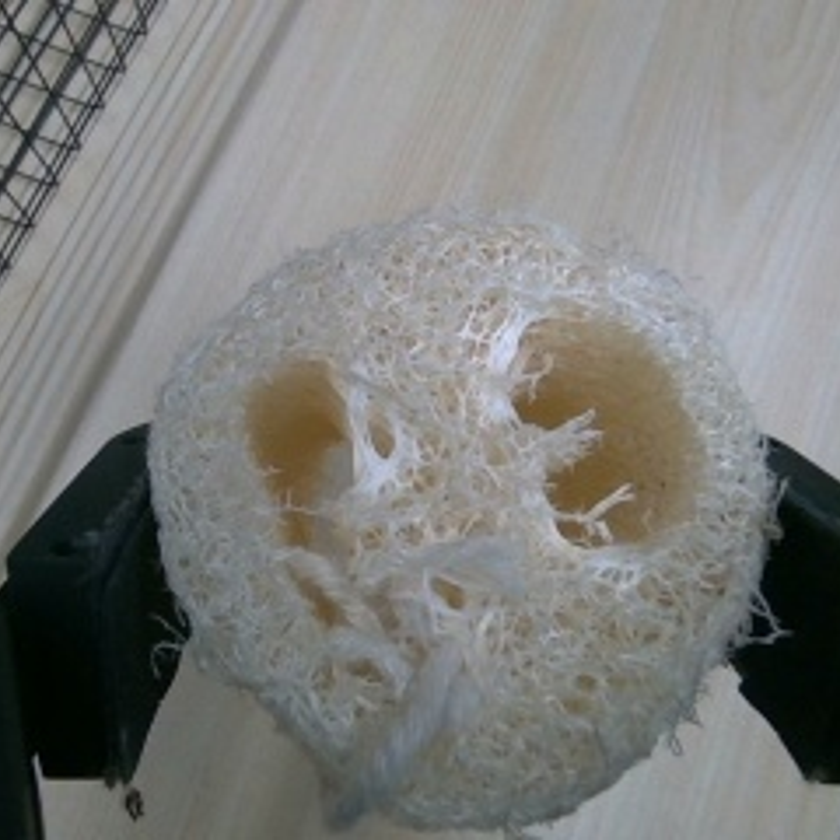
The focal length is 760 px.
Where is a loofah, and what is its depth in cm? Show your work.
Location: (453, 526)
Edges: (329, 244), (601, 788)
Span in pixels = √((601 − 329)² + (788 − 244)²) = 608 px
Physical span ≈ 5.0 cm
Depth = focal length × physical span / span in pixels = 760 × 5.0 / 608 = 6.2 cm
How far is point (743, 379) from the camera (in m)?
0.203
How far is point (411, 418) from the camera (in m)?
0.063
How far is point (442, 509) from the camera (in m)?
0.061
